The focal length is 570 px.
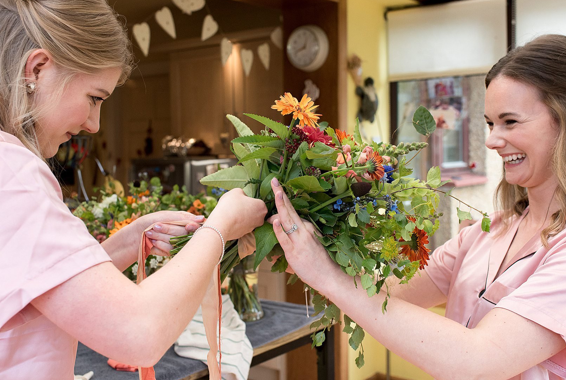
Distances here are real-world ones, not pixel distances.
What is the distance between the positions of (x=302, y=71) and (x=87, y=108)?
3047 mm

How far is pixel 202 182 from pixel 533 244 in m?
0.79

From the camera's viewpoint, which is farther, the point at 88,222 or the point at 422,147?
the point at 88,222

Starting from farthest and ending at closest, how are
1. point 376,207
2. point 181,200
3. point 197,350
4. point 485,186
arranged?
point 485,186 > point 181,200 > point 197,350 > point 376,207

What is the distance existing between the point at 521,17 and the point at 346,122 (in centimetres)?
131

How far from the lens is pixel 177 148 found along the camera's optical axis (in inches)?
200

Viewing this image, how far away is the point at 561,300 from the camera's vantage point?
3.77ft

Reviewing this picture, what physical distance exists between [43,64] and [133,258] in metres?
0.53

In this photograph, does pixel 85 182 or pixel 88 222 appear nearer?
pixel 88 222

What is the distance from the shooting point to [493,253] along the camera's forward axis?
1.46m

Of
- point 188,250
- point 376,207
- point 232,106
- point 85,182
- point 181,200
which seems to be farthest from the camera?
point 85,182

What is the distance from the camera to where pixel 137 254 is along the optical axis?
4.44ft

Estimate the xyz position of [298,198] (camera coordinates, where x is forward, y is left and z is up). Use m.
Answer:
(1.22, -0.03, -0.02)

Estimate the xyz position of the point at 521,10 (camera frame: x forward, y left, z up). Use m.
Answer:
(3.68, -1.55, 1.16)

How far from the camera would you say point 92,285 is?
2.76ft

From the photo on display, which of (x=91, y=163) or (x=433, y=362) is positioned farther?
(x=91, y=163)

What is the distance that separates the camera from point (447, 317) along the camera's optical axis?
4.71 feet

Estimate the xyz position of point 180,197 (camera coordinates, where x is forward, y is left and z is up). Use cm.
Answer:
(245, 44, -3)

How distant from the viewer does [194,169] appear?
174 inches

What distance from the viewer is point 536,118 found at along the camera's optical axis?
1.35 m

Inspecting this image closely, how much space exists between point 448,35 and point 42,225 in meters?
3.66

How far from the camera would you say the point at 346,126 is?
12.8 ft

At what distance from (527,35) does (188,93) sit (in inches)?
122
